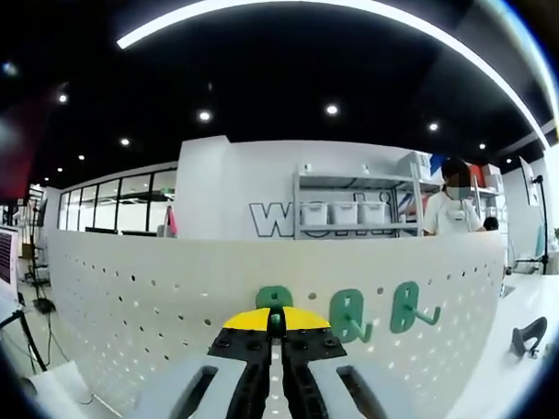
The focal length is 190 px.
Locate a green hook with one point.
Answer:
[274, 298]

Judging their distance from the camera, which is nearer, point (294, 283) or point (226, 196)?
point (294, 283)

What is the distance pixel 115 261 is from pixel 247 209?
2.413 m

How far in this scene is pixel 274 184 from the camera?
258.3 centimetres

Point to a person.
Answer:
(453, 211)

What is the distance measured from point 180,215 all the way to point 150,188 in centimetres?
152.6

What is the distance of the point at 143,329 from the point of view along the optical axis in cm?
12.2

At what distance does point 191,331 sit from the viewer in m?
0.122

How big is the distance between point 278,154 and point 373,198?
1493 millimetres

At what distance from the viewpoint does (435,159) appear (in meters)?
2.510

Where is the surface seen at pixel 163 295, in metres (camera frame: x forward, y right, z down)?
(0.127, -0.095, 0.069)

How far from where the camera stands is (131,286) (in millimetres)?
129

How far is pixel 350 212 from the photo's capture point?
1.966 meters

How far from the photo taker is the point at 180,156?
249.6 centimetres

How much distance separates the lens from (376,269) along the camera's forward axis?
0.403ft

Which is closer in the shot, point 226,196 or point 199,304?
point 199,304

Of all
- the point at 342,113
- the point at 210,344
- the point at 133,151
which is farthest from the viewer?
the point at 133,151

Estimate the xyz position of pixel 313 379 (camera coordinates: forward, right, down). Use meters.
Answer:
(0.044, 0.011, 0.054)

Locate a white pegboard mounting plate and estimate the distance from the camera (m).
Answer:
(145,303), 0.126 m

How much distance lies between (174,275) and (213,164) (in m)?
2.570
